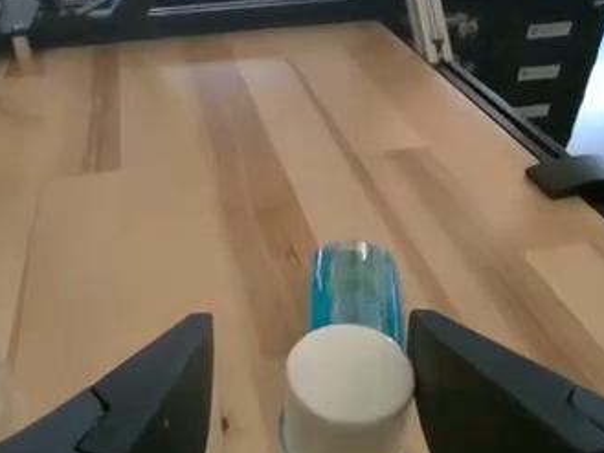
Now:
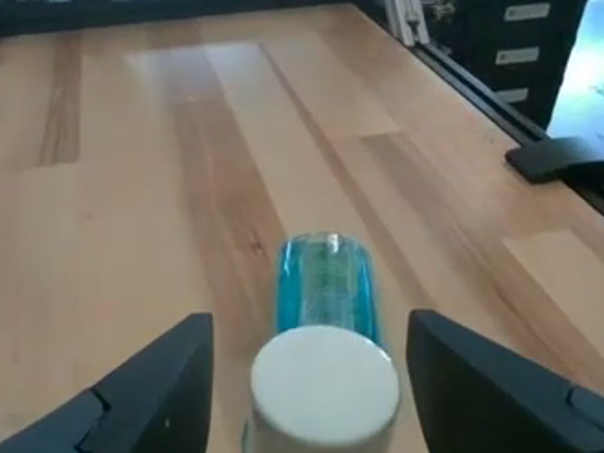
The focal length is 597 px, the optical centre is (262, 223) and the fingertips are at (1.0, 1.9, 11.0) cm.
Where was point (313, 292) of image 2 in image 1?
[344, 296]
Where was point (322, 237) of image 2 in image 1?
[351, 245]
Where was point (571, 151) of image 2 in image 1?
[590, 168]
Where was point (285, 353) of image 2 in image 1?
[315, 348]
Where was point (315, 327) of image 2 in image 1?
[342, 326]
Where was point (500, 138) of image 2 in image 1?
[521, 154]
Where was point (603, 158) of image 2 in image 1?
out of view
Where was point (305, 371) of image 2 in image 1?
[333, 363]
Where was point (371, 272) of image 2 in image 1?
[397, 278]
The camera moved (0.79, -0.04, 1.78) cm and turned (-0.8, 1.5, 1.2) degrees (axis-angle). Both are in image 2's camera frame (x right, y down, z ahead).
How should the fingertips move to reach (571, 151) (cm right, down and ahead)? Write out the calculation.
Match in image 1: (590, 168)
Lens distortion: small
With the camera's turn undone = (590, 168) rotated by (0.8, -1.5, -1.2) degrees = (569, 154)
Shift in y = 154 - 151 = 3 px, too small to triangulate
Depth by eye ~ 29.9 cm
Right of the camera ~ 15.6 cm
Down from the camera ~ -3.7 cm
Offset = (right, down, depth) - fingertips = (15.6, -3.7, 29.9) - (1.0, 1.9, 11.0) = (14.6, -5.6, 18.9) cm
Between the fingers? no
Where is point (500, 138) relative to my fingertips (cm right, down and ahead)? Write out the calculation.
Match in image 1: (521, 154)
Lens distortion: small
With the camera's turn undone = (521, 154) rotated by (0.8, -1.5, -1.2) degrees = (502, 141)
Shift in y = 141 - 138 = 3 px, too small to triangulate
Depth by eye ~ 32.8 cm
Right of the camera = (x - centre x) * depth / focal length = (500 - 262) * 32.8 / 597 = 13.1 cm
Down from the camera = (y - centre y) * depth / focal length = (138 - 223) * 32.8 / 597 = -4.7 cm
Offset = (right, down, depth) - fingertips = (13.1, -4.7, 32.8) - (1.0, 1.9, 11.0) = (12.1, -6.6, 21.8) cm
Between the fingers? no
